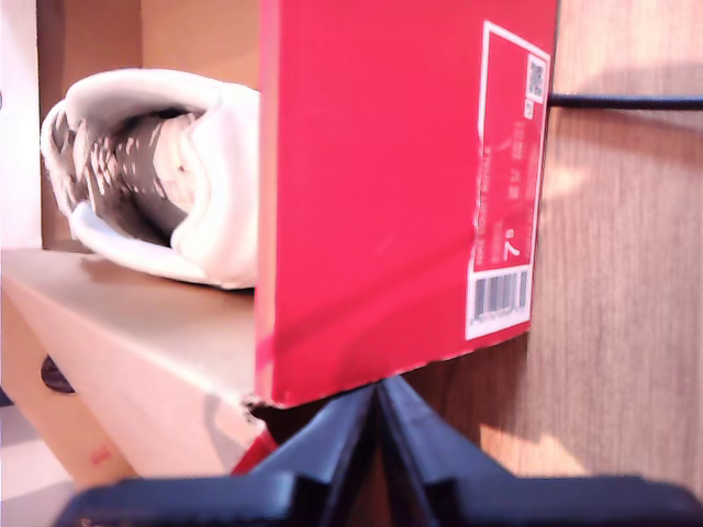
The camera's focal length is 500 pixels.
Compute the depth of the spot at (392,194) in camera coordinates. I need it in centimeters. 11.3cm
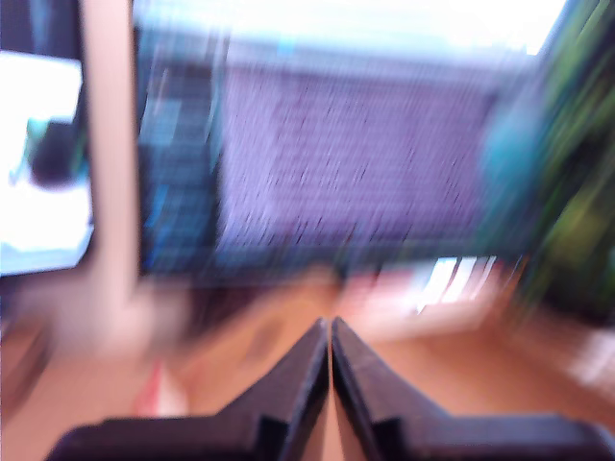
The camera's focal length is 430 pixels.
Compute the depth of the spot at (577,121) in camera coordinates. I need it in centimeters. 61.9cm
